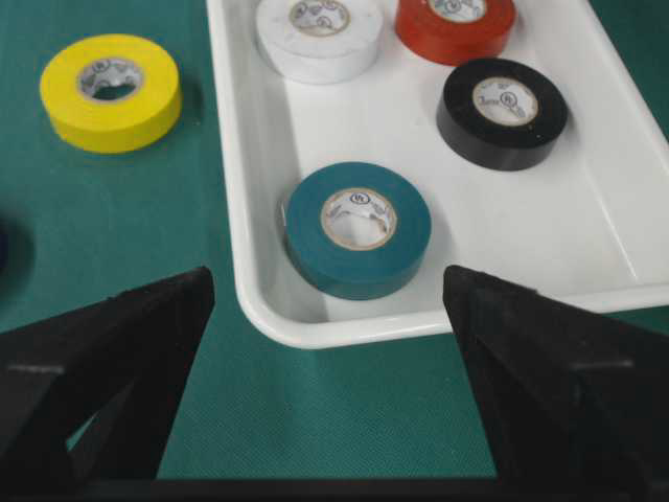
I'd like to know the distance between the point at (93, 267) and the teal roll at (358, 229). 13.3 centimetres
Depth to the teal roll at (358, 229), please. 34.9 centimetres
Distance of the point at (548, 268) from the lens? 34.6 centimetres
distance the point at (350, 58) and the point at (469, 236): 13.0 centimetres
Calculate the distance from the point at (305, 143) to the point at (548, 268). 14.7 centimetres
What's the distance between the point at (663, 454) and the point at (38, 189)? 34.2 centimetres
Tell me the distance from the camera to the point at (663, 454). 7.7 centimetres
